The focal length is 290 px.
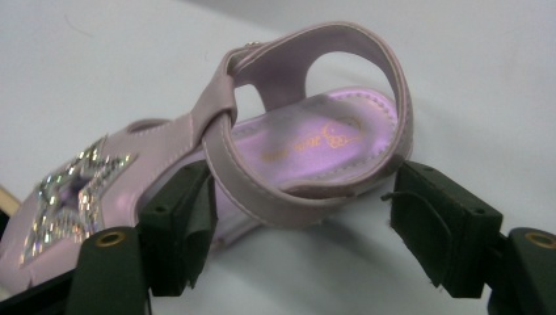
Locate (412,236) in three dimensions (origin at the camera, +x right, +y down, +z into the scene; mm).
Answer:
(41, 24, 87)

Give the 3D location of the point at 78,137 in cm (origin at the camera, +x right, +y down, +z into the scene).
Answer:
(-12.3, -1.2, 17.4)

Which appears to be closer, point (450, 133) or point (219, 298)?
point (219, 298)

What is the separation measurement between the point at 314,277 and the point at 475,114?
12.4 centimetres

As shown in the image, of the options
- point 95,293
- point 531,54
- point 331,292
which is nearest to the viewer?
point 95,293

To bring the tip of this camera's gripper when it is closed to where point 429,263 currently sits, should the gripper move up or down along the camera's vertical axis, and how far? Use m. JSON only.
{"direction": "down", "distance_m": 0.023}

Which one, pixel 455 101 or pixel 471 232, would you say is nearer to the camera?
pixel 471 232

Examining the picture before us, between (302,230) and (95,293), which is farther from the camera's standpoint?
(302,230)

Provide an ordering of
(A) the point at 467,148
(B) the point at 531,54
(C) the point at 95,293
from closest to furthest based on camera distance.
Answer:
(C) the point at 95,293
(A) the point at 467,148
(B) the point at 531,54

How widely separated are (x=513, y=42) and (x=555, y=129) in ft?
0.203

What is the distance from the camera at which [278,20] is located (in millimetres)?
201

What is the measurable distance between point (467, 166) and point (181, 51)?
0.189m

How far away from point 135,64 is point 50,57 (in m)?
0.070

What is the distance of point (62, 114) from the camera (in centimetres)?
18.3

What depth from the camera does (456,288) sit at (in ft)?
0.229

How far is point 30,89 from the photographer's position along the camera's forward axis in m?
0.195

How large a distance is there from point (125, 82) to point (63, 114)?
4.4cm

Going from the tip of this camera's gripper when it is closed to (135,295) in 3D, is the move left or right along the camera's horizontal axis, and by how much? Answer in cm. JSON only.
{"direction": "left", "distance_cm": 3.3}

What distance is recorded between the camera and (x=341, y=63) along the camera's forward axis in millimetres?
180

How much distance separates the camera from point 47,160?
0.554ft

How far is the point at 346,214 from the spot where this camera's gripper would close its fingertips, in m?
0.042

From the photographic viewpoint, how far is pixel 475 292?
7.0 cm

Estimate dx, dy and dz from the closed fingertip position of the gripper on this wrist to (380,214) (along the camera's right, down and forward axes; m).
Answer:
(0.041, 0.021, 0.025)

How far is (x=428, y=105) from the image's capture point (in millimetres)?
162

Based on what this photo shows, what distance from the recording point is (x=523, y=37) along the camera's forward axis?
17.5cm

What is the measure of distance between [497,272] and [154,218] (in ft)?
0.259

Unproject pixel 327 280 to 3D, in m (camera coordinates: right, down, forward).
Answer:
(0.022, 0.055, 0.128)
